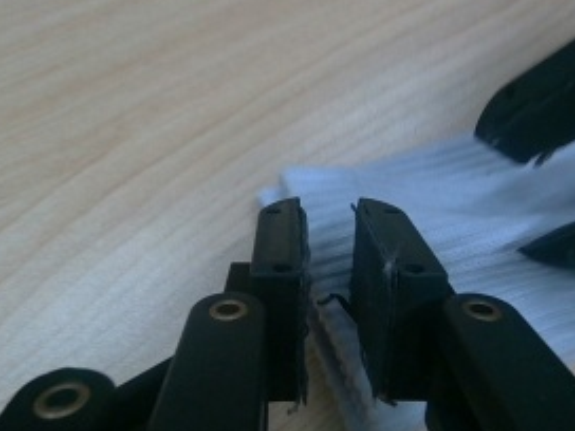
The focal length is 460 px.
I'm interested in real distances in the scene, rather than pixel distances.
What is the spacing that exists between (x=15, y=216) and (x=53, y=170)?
0.018 meters

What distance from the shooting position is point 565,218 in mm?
115

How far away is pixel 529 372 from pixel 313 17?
15.2 cm

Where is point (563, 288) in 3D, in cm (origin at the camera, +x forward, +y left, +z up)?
(10.1, -6.1, -1.6)

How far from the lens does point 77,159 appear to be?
0.147 metres

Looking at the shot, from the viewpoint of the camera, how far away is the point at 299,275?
0.239 feet

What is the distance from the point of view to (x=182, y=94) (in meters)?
0.159

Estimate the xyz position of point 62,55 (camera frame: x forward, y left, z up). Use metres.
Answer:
(0.168, 0.082, 0.058)

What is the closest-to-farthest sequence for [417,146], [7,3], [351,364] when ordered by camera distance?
1. [351,364]
2. [417,146]
3. [7,3]

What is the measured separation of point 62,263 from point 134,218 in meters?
0.024

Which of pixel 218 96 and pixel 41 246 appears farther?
pixel 218 96

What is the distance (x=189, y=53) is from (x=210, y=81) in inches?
0.62

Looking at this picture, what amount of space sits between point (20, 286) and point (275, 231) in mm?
86

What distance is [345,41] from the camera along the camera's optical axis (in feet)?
0.552

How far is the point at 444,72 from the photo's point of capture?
160mm

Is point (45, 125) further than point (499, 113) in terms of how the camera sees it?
Yes

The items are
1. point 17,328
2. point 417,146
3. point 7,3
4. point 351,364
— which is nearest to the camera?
point 351,364

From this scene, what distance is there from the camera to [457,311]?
0.224ft

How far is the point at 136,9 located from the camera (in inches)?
7.02

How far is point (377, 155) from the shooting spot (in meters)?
0.146

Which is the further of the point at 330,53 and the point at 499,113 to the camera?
the point at 330,53

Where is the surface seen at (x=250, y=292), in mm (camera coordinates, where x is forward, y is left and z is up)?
(75, 6, -13)

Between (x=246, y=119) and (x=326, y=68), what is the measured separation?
0.035 metres
